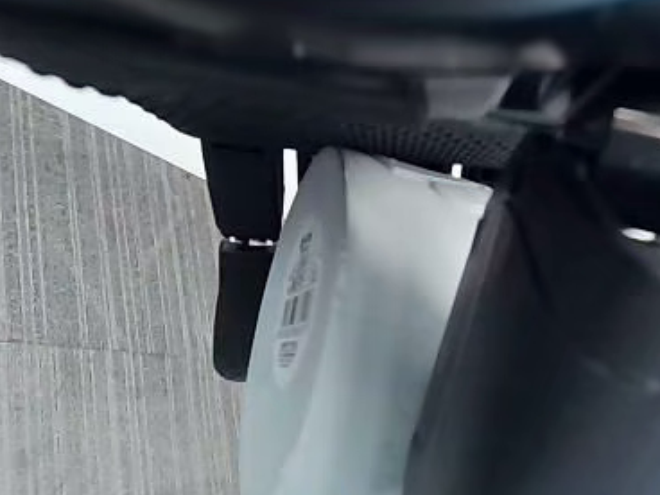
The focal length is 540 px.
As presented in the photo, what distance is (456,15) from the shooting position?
0.048m

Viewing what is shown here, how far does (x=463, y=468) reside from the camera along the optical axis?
59 millimetres

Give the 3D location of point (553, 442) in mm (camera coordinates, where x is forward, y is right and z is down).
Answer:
(51, 22, 20)

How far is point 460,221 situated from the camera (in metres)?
0.091

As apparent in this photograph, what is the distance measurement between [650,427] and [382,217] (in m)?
0.051

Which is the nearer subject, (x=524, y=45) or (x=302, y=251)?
(x=524, y=45)

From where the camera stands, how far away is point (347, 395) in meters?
0.080

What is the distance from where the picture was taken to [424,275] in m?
0.083

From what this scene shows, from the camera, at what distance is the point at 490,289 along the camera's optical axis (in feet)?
0.189

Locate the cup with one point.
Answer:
[341,361]

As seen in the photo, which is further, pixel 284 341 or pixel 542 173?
pixel 284 341

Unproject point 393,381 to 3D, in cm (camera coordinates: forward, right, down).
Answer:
(7.9, 0.9, 2.0)

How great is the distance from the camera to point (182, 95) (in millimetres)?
68

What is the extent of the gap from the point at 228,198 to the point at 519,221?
101mm

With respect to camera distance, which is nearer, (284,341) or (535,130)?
(535,130)

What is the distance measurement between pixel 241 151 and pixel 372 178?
0.160 feet

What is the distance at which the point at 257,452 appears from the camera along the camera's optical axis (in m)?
0.099
